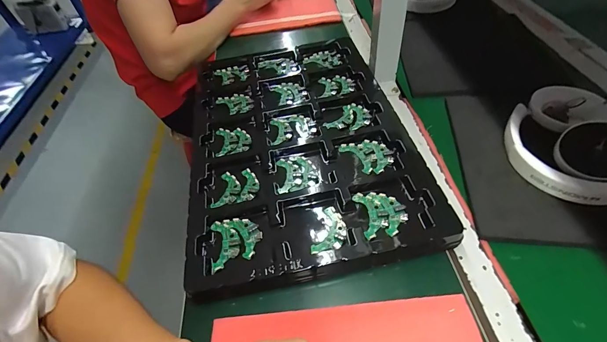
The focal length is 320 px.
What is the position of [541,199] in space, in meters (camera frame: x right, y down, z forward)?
(0.282, 0.034, 0.375)

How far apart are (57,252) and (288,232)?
0.247 metres

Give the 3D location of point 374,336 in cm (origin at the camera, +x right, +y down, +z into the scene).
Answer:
(6.7, 15.6, 29.8)

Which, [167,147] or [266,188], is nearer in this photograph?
[266,188]

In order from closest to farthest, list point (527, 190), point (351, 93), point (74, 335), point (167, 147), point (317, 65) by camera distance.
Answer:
point (74, 335)
point (527, 190)
point (351, 93)
point (317, 65)
point (167, 147)

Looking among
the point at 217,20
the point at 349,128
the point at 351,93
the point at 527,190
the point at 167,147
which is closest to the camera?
the point at 527,190

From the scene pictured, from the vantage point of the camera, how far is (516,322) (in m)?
0.304

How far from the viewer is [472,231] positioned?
1.211 ft

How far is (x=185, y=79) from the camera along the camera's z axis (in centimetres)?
81.2

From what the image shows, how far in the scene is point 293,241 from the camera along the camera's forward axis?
36.7 centimetres

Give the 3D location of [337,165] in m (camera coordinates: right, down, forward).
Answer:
(0.047, -0.008, 0.435)

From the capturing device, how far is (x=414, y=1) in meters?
0.698

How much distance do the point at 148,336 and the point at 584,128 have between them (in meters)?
0.545

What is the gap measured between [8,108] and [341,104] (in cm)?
239.2

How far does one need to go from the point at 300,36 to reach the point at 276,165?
0.425 meters

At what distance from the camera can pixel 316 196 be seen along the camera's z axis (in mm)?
396

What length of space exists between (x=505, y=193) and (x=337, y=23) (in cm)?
53.8

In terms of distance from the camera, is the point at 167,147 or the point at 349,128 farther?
the point at 167,147

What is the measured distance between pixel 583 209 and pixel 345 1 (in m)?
0.685

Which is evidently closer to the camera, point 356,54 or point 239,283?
point 239,283

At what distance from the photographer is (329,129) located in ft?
1.553

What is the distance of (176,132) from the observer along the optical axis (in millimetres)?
980

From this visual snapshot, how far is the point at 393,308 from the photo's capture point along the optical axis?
0.314 m
